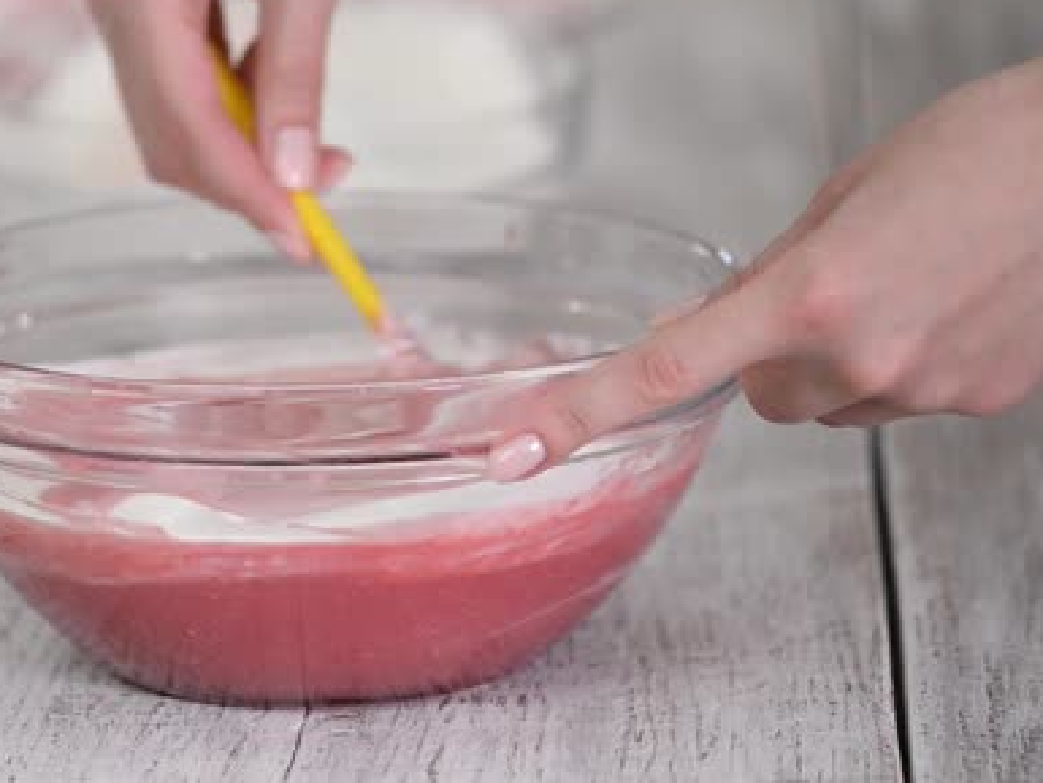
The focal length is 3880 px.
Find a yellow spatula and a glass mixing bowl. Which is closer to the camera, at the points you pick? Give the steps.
Yellow spatula: at (307, 209), depth ~ 106.4 cm
Glass mixing bowl: at (291, 432), depth ~ 95.0 cm
Depths: 95.0 < 106.4
Answer: glass mixing bowl
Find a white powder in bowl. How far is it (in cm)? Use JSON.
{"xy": [375, 109], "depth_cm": 133.2}
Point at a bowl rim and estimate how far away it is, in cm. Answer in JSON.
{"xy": [293, 388], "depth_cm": 94.2}
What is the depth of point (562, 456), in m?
0.943
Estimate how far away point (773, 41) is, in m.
1.669
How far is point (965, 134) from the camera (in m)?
0.920
